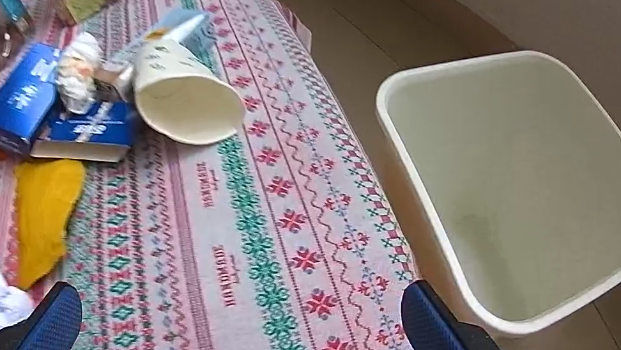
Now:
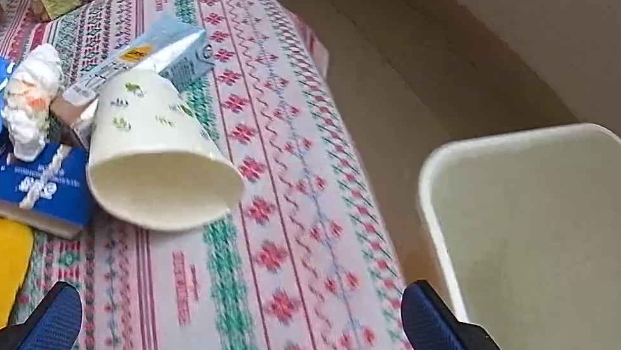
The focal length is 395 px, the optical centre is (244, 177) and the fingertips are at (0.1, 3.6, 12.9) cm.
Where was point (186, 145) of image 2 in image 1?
[203, 74]
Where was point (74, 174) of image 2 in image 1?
[118, 117]
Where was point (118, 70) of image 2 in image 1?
[143, 45]
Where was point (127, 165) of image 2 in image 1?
[163, 89]
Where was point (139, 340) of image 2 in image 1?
[175, 225]
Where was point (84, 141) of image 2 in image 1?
[124, 93]
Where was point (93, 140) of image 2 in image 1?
[136, 80]
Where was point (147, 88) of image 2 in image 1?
[170, 48]
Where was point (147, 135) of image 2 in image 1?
[176, 70]
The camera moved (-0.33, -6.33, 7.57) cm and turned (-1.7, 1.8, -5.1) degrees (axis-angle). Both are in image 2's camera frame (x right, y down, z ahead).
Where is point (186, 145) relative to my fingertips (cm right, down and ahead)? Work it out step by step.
In image 1: (203, 74)
Lens distortion: small
With the camera's turn undone = (203, 74) rotated by (1.7, -1.8, 5.1) degrees = (200, 57)
Parallax in y = 57 − 145 = -88 px
Pixels from centre = 57 − 177 = -120 px
Depth = (focal length × move down − pixels from centre × move ahead) / parallax = (395 × (-6.33) − (-120) × 7.57) / (-88) = (-2500.35 − (-908.4)) / (-88) = -1591.95 / (-88) = 18.1 cm
Right of the camera = (x − centre x) × depth / focal length = (186 − 244) × 18.1 / 395 = -2.7 cm
Down from the camera = (y − centre y) × depth / focal length = (145 − 177) × 18.1 / 395 = -1.5 cm
Offset = (right, down, depth) − fingertips = (-2.7, -1.5, 18.1) − (0.1, 3.6, 12.9) = (-2.8, -5.1, 5.2) cm
Would closing now pinch that exact spot? no
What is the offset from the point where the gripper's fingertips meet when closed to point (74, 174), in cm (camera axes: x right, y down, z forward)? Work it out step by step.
In image 1: (118, 117)
Lens distortion: small
With the camera's turn undone = (118, 117) rotated by (1.7, -1.8, 5.1) degrees = (110, 93)
Parallax in y = 93 − 174 = -81 px
Pixels from centre = 93 − 177 = -84 px
Depth = (focal length × move down − pixels from centre × move ahead) / parallax = (395 × (-6.33) − (-84) × 7.57) / (-81) = (-2500.35 − (-635.88)) / (-81) = -1864.47 / (-81) = 23.0 cm
Right of the camera ≈ -10.6 cm
Down from the camera ≈ -0.2 cm
Offset = (right, down, depth) − fingertips = (-10.6, -0.2, 23.0) − (0.1, 3.6, 12.9) = (-10.7, -3.8, 10.1) cm
Would closing now pinch that exact spot? no
